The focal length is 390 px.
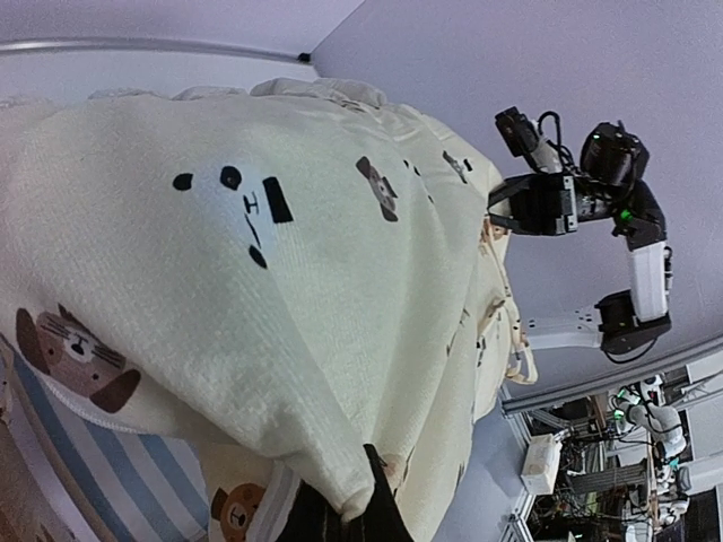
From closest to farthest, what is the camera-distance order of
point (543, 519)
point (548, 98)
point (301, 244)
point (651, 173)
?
point (301, 244)
point (651, 173)
point (548, 98)
point (543, 519)

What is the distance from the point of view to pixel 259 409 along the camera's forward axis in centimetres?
8.0

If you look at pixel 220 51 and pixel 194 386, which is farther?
pixel 220 51

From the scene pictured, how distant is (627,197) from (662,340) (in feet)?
1.543

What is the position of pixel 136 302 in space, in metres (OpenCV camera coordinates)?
(-0.054, 0.009, 0.087)

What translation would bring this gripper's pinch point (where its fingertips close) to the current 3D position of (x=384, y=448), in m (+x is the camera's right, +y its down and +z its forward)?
(0.015, 0.027, 0.060)

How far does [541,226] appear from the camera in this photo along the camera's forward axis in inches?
14.85

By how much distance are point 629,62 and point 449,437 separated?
2.489 ft

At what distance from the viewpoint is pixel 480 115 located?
0.744 metres

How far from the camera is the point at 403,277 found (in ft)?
0.620

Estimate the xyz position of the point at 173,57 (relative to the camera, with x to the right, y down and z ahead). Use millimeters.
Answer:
(-332, -389, 596)

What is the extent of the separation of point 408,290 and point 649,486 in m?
3.215

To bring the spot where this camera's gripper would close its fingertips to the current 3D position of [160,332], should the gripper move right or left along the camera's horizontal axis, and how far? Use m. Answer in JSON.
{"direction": "left", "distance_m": 0.046}

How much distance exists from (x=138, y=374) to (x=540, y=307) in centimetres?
83.7

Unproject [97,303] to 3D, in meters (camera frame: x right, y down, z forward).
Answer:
(-0.065, 0.010, 0.084)

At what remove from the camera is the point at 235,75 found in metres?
0.694

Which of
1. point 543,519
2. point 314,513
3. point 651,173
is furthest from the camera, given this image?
point 543,519

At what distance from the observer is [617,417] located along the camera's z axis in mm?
1966

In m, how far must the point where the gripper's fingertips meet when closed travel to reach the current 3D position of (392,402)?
0.073

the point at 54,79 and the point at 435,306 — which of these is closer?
the point at 435,306

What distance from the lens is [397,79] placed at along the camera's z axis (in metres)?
0.834

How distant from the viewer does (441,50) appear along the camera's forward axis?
2.459 ft

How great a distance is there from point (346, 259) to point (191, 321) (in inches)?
3.38

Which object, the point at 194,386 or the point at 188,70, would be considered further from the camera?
the point at 188,70

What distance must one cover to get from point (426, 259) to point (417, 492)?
12.2cm

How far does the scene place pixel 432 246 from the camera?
8.27 inches

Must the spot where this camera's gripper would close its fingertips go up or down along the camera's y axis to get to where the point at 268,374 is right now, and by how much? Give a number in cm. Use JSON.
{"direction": "up", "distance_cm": 2.8}
